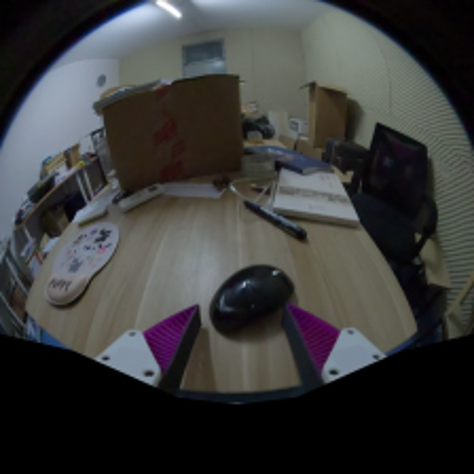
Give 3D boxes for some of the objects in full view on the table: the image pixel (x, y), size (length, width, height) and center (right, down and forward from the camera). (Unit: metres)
1. black computer mouse: [257, 290]; [0.099, 0.055, 0.034]; [0.014, 0.068, 0.200] m

